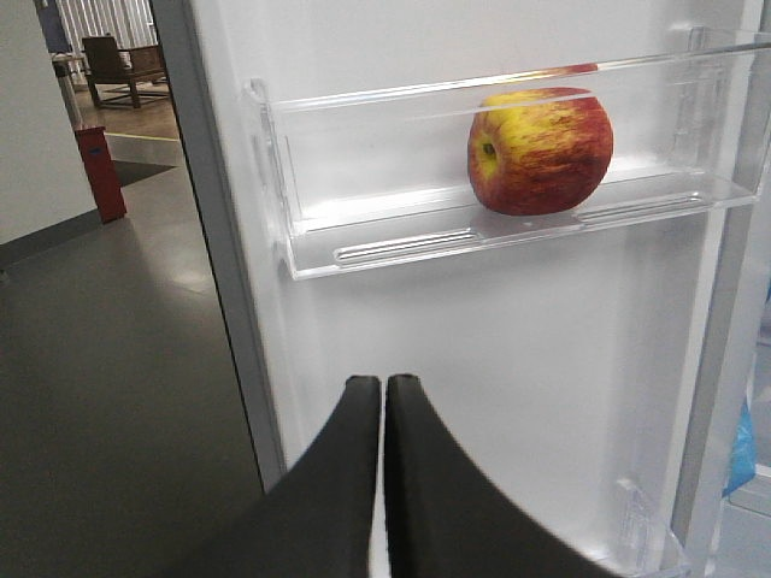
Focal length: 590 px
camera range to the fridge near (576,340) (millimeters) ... 467
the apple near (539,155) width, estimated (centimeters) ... 8.1
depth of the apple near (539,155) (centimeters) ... 32.0
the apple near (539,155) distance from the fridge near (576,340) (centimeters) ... 19.9
